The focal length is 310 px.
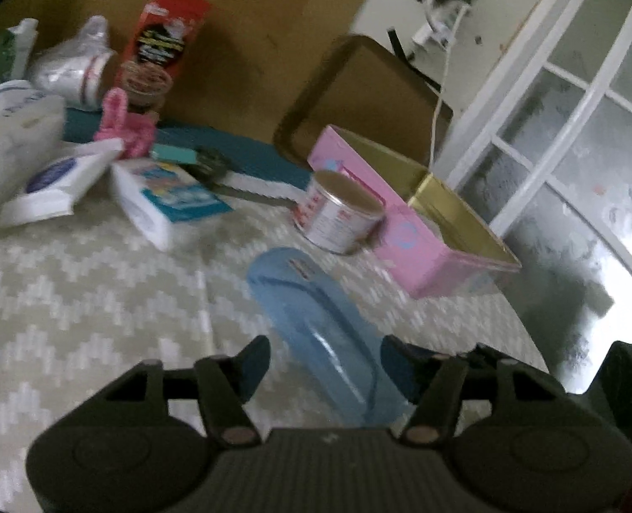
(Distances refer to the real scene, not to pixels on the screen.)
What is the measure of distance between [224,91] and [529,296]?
27.98 inches

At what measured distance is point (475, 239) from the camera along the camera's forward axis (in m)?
0.550

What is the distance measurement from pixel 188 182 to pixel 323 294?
0.135 metres

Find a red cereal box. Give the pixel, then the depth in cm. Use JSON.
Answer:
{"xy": [164, 46], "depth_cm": 28.8}

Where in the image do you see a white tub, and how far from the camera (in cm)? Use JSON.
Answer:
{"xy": [338, 214], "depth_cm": 29.0}

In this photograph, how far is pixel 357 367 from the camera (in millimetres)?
172

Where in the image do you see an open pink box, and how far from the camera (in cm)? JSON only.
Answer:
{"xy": [410, 229], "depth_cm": 32.1}

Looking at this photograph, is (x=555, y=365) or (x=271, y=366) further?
(x=555, y=365)

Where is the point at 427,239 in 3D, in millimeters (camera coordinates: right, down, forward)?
(114, -18, 304)

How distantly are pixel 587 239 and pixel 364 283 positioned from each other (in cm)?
51.0

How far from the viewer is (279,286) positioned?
200 millimetres

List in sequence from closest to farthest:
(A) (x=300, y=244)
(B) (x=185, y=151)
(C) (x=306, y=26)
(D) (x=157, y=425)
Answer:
(D) (x=157, y=425)
(B) (x=185, y=151)
(A) (x=300, y=244)
(C) (x=306, y=26)

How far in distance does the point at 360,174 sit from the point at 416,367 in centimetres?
32.1

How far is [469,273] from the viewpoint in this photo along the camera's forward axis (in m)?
0.344

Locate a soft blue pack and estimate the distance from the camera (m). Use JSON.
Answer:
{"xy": [318, 329], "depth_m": 0.181}

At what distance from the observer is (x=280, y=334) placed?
200 millimetres

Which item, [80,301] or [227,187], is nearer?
[80,301]

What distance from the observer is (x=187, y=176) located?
0.232 meters

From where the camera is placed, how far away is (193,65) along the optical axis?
1.325 feet

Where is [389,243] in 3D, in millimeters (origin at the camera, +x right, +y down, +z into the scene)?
(83, -15, 343)

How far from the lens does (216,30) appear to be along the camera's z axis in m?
0.375
